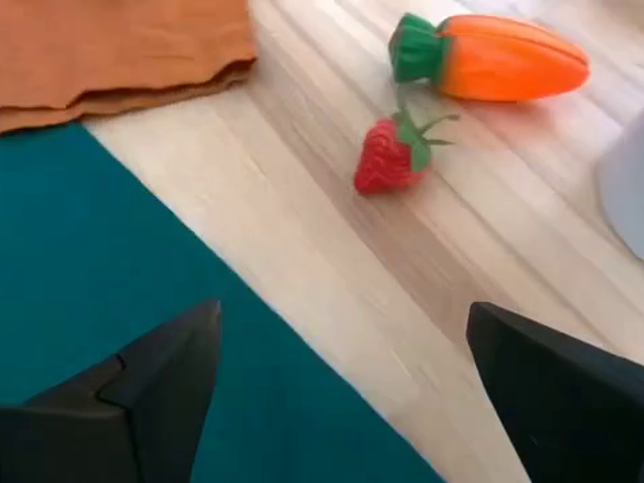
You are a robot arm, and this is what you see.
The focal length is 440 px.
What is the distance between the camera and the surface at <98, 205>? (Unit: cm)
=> 20.1
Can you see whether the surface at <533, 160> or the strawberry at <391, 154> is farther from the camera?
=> surface at <533, 160>
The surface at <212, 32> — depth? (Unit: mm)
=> 253
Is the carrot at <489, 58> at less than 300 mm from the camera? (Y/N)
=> Y
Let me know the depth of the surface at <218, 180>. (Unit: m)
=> 0.211
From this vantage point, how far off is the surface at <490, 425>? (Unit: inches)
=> 6.4
